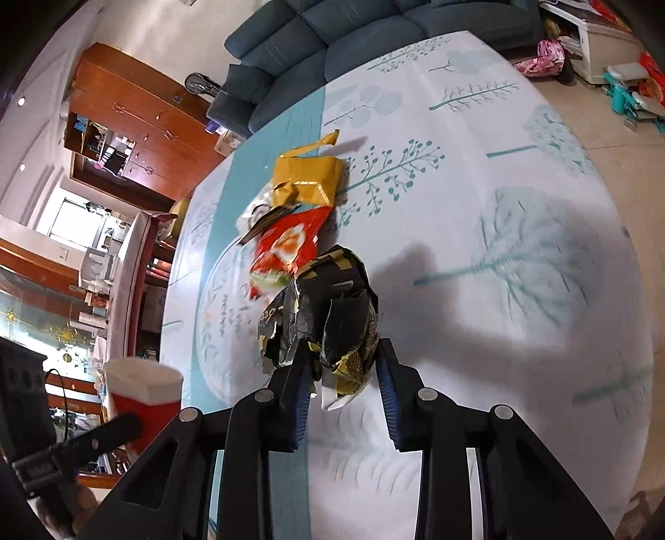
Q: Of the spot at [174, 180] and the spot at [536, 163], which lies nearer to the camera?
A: spot at [536, 163]
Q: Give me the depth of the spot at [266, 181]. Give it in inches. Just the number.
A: 12.1
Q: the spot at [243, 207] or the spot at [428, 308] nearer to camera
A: spot at [428, 308]
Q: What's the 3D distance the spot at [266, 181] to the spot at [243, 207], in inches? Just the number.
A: 1.9
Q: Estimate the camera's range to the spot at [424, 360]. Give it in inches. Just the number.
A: 5.6
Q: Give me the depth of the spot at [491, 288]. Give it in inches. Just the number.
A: 5.2
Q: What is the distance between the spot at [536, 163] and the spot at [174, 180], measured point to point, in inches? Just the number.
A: 130.6
